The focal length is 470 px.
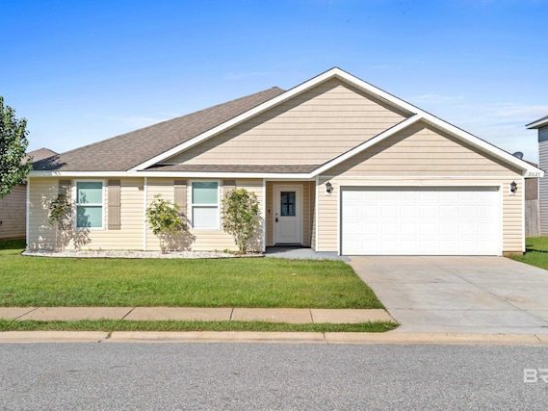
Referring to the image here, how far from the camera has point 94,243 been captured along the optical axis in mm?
16603

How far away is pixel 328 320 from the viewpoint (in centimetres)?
754

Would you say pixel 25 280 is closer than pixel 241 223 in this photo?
Yes

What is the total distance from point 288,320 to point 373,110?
38.6 ft

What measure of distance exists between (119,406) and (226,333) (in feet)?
8.56

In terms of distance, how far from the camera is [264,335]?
6869 mm

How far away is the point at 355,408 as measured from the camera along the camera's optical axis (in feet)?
14.4

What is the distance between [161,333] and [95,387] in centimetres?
203

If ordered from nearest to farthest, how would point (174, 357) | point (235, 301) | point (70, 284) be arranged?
point (174, 357), point (235, 301), point (70, 284)

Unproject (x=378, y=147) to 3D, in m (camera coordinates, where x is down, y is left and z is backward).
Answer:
(-1.91, -3.48, -15.61)

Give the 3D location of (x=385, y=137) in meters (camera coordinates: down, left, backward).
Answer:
(-2.24, -3.66, -15.43)

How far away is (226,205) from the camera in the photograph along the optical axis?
16129 millimetres

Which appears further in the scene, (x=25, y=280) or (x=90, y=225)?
(x=90, y=225)

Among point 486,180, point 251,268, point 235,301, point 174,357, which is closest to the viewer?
point 174,357

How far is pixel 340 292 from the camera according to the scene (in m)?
9.49

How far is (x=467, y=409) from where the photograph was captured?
4.38 meters

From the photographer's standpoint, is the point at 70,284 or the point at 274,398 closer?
the point at 274,398

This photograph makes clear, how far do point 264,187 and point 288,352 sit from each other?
10.5m

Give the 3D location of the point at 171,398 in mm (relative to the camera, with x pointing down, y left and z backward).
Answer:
(1881, 991, -4605)

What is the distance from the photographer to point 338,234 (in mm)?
15664

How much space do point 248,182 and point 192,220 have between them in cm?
238

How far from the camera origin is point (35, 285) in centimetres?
1009

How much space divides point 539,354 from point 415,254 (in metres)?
9.71
